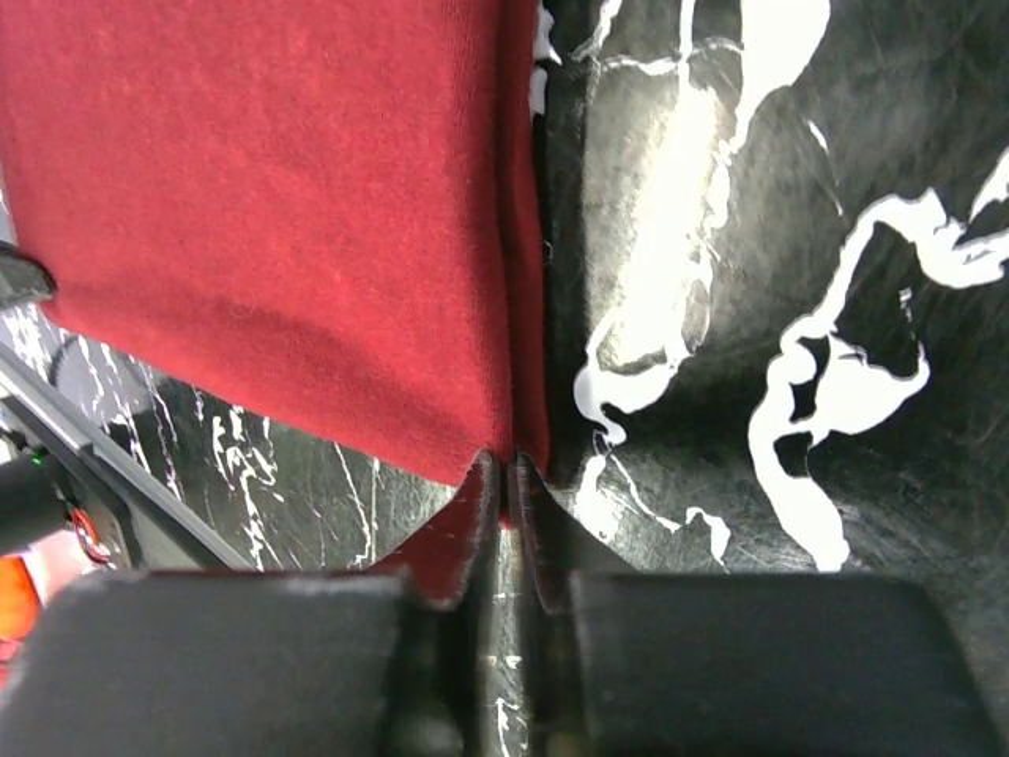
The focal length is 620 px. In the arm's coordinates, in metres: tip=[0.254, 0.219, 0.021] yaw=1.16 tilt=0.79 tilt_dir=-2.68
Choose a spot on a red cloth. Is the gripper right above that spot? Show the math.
Red cloth: at (275, 197)
Where the gripper would land: (536, 444)
Error right in the picture: about -0.067 m
Error up in the picture: about 0.060 m
Picture right, in the arm's axes = (cos(yaw), sin(yaw)) = (cos(1.16), sin(1.16)) = (0.399, 0.917)
Picture up, in the arm's axes = (-sin(yaw), cos(yaw)) = (-0.917, 0.399)
Move = error right * picture right + error up * picture up = -0.067 * (0.399, 0.917) + 0.060 * (-0.917, 0.399) = (-0.082, -0.037) m
Target = tip + move = (0.254, 0.219) + (-0.082, -0.037) = (0.172, 0.182) m
Length of the move = sqrt((-0.082)^2 + (-0.037)^2) = 0.090 m
Lined up (within 0.02 m)? 0.090 >= 0.02, so no
